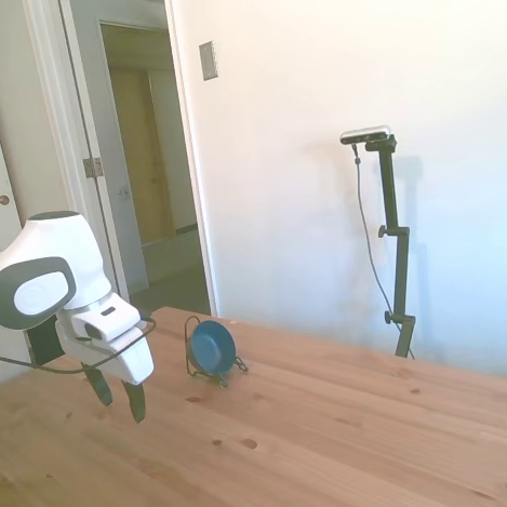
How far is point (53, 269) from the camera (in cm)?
54.0
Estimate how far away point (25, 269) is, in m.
0.519
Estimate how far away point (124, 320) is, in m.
0.597
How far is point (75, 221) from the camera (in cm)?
58.2
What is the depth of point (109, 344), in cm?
59.3
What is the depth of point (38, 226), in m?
0.559
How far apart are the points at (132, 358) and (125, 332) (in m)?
0.038
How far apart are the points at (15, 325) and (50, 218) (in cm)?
14.4
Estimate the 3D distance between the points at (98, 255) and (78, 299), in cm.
6.9
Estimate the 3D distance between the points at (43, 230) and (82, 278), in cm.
8.2
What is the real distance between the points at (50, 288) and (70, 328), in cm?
9.9
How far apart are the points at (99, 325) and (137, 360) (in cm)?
7.3
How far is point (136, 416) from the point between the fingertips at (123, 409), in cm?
5.0
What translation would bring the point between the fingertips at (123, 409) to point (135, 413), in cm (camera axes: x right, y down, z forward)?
3.0, -0.9, -4.4
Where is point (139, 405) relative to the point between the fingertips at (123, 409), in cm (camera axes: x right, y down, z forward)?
3.6, -1.9, -4.0
